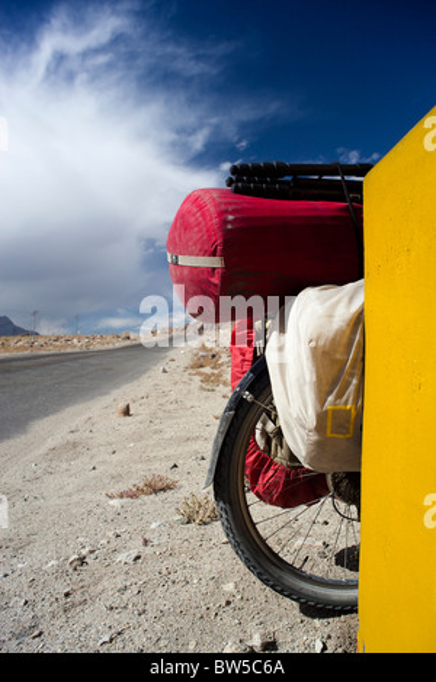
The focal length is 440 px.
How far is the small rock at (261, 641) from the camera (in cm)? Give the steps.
Endpoints: (248, 642), (277, 642)
True size ~ 11.1 cm
Size in pixels = 277 - 248 = 29 px
Depth = focal length * true size / size in pixels = 440 * 11.1 / 29 = 168.4 cm
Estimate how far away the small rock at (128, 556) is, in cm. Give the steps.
Endpoints: (116, 561), (141, 554)
True size ~ 14.3 cm
Size in pixels = sqrt((141 - 116)**2 + (561 - 554)**2) = 26 px
Depth = focal length * true size / size in pixels = 440 * 14.3 / 26 = 242.0 cm
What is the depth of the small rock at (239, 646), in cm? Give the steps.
Endpoints: (222, 651), (253, 651)
True size ~ 11.8 cm
Size in pixels = 253 - 222 = 31 px
Depth = focal length * true size / size in pixels = 440 * 11.8 / 31 = 167.5 cm
